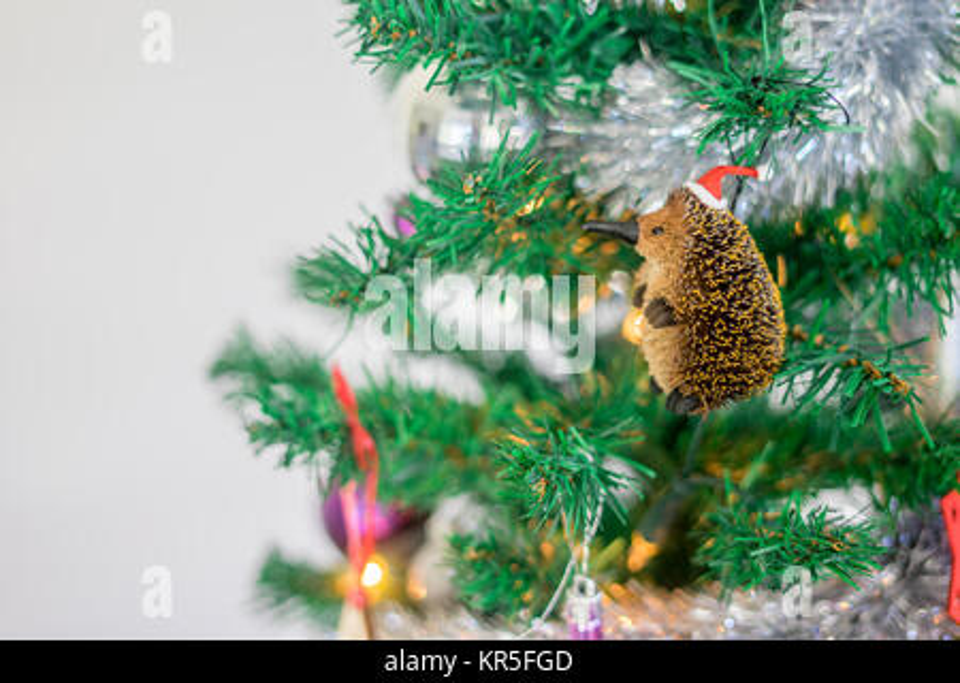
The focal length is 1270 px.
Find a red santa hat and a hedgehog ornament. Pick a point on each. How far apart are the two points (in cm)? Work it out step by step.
Red santa hat: pixel (715, 186), depth: about 46.5 cm
Hedgehog ornament: pixel (702, 299), depth: about 45.3 cm
Difference across the image: about 4.2 cm
Depth difference = 46.5 - 45.3 = 1.2 cm
Straight-line distance = sqrt(difference across the image^2 + depth difference^2) = sqrt(4.2^2 + 1.2^2) = 4.4 cm
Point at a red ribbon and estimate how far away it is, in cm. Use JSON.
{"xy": [350, 489], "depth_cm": 59.7}
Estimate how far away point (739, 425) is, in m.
0.590
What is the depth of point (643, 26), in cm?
49.7
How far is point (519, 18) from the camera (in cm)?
47.0
